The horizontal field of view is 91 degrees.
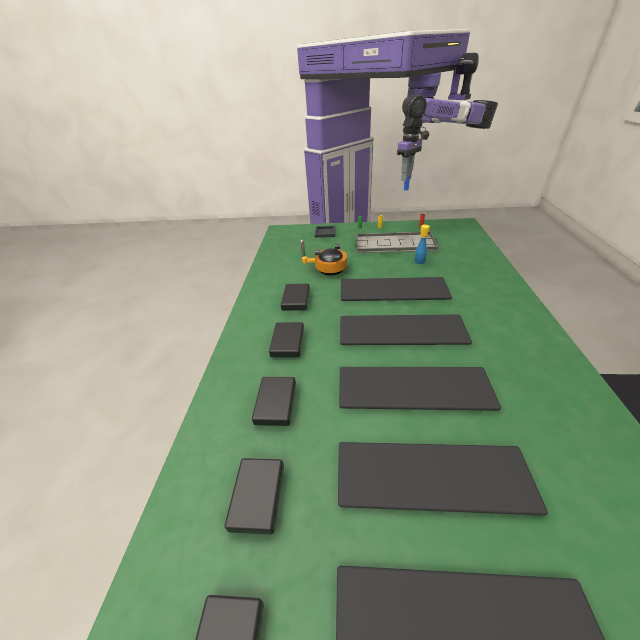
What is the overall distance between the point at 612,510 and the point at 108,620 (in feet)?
2.894

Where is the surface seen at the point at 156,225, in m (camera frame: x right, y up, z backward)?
(-1.933, 1.117, -3.709)

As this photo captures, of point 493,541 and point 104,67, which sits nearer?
point 493,541

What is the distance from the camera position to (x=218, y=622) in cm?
46.7

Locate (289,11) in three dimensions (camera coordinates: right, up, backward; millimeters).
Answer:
(-250, 2527, -2570)

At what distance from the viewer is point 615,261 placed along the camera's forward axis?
8.070 ft

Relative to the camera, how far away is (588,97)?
2.735 m

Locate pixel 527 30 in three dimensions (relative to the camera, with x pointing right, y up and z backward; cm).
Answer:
(169.3, 236.3, -256.0)

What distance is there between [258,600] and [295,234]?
1369 mm

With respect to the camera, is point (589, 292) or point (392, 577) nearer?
point (392, 577)

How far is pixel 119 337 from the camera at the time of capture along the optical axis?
7.153ft

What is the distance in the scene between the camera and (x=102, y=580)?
1.139 meters

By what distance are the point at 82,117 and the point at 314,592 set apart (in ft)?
14.208

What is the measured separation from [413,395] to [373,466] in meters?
0.209

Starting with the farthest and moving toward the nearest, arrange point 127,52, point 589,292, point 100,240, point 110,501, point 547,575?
point 100,240 > point 127,52 > point 589,292 > point 110,501 > point 547,575

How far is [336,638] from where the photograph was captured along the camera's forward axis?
0.460 metres

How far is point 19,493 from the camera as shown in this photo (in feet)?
4.587

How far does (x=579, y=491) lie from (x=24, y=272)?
13.719 feet

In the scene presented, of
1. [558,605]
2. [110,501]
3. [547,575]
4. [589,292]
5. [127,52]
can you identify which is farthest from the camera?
[127,52]

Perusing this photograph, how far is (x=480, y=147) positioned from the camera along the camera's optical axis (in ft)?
10.224

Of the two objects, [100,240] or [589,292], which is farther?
[100,240]

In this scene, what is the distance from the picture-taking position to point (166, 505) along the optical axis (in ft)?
2.052

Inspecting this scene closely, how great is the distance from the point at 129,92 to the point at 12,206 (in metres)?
2.228
